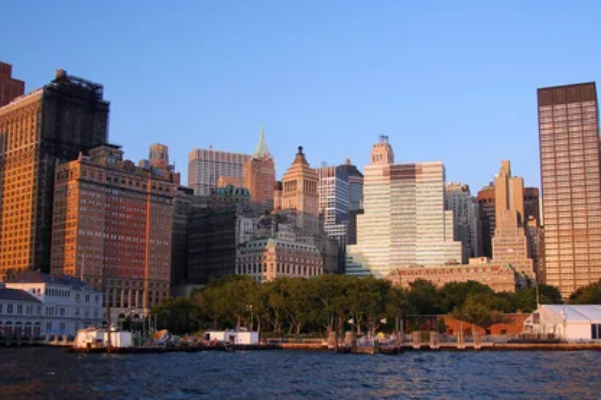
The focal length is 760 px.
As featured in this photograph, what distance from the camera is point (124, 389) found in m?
64.0

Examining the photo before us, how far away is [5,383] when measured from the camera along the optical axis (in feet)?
217

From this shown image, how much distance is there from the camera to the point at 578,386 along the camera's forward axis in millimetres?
66165

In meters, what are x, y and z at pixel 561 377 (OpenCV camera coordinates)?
(26.42, 18.03, 75.69)

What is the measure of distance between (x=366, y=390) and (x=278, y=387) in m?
8.05

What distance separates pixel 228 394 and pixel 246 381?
12.9 metres

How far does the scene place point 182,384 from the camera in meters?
70.1

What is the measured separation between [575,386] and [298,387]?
973 inches

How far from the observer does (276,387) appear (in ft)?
223

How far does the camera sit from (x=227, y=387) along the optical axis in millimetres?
67862

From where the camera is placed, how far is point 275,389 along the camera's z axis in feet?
218

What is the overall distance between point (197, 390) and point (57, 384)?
12.4 m

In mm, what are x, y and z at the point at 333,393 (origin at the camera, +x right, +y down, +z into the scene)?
(2730, 16286, 63154)

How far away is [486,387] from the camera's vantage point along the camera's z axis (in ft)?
220

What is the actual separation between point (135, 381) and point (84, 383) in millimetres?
4984

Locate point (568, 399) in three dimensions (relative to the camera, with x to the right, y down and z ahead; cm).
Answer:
(2024, 1507, 5633)

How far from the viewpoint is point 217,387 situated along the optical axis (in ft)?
222

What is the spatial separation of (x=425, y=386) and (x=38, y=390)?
33962 mm
